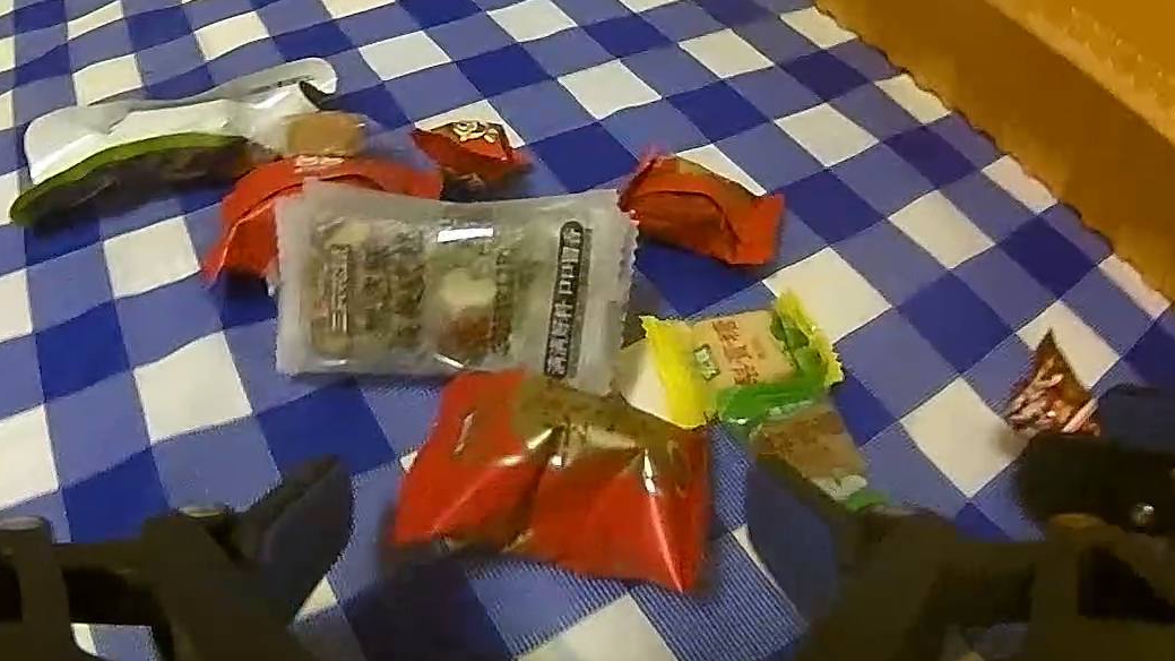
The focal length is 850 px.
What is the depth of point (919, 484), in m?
0.184
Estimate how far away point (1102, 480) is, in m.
0.146
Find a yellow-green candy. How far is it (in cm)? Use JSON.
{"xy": [735, 362], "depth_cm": 19.7}
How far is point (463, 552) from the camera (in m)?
0.174
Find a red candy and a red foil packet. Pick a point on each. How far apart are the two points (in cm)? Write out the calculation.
Red candy: pixel (694, 211), depth ≈ 22.9 cm
Red foil packet: pixel (564, 487), depth ≈ 15.7 cm
Difference across the image ≈ 6.8 cm
Depth difference = 22.9 − 15.7 = 7.2 cm
Distance = √(difference across the image² + depth difference²) = √(6.8² + 7.2²) = 9.9 cm
